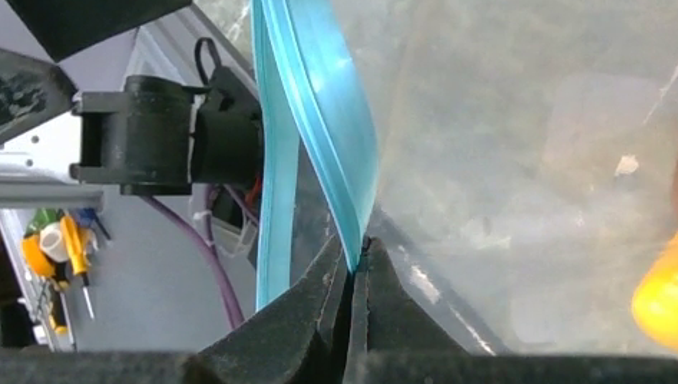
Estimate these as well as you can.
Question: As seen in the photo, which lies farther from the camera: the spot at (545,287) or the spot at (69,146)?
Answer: spot at (69,146)

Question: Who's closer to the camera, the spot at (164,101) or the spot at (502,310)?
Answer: spot at (502,310)

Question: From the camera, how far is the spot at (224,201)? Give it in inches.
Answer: 23.3

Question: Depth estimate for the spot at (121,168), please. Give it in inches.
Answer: 17.7

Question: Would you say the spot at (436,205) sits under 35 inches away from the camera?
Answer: yes

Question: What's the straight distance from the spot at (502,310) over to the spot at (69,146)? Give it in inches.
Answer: 12.7

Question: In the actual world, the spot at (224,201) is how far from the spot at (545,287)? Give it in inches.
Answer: 13.1

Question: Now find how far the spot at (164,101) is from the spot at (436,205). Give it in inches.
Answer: 8.3

